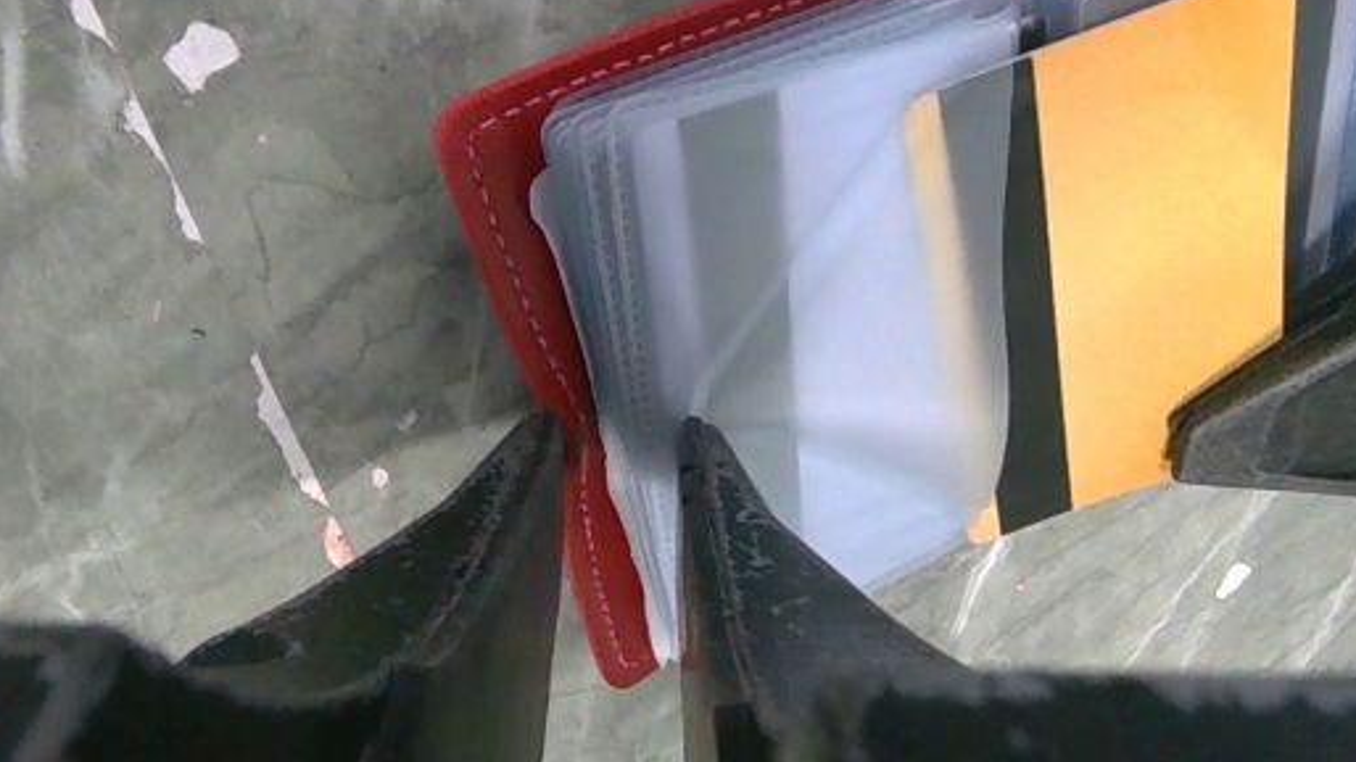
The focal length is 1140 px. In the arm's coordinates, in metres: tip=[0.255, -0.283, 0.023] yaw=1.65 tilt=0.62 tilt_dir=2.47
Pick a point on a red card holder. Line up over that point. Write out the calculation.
Red card holder: at (489, 122)
Going straight down, the gripper lands at: (623, 441)
Error right in the image ≈ -0.013 m
Error up in the image ≈ 0.042 m
Image right, in the arm's axes = (cos(yaw), sin(yaw)) = (cos(1.65), sin(1.65)) = (-0.079, 0.997)
Image up, in the arm's axes = (-sin(yaw), cos(yaw)) = (-0.997, -0.079)
Move = error right × image right + error up × image up = -0.013 × (-0.079, 0.997) + 0.042 × (-0.997, -0.079) = (-0.041, -0.016) m
New position = tip + move = (0.255, -0.283) + (-0.041, -0.016) = (0.214, -0.299) m
Distance to move = √((-0.041)² + (-0.016)²) = 0.044 m
Lined up to begin with (within 0.02 m)? 0.044 ≥ 0.02, so no
